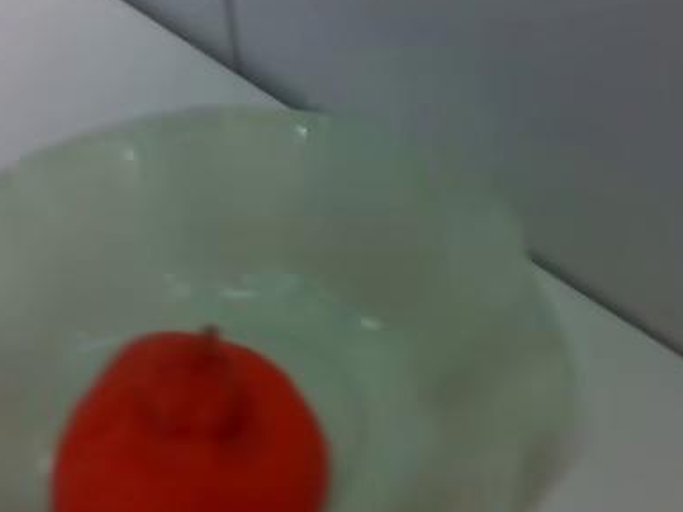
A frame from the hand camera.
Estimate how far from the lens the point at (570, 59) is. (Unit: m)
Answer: Approximately 0.354 m.
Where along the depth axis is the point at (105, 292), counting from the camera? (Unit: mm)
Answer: Approximately 398 mm.
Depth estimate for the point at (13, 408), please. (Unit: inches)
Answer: Approximately 14.6 in.
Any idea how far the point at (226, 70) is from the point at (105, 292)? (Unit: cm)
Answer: Approximately 15.5 cm.
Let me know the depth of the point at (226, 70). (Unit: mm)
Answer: Approximately 512 mm.
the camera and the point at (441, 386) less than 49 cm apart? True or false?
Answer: True.
